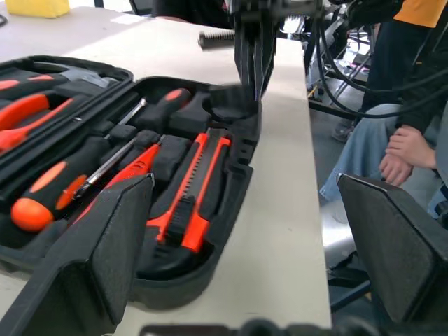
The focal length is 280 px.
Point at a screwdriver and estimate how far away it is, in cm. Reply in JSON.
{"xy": [43, 203], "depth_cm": 15.7}
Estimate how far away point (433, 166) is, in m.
0.705
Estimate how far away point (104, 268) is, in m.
0.062
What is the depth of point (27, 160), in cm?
17.6
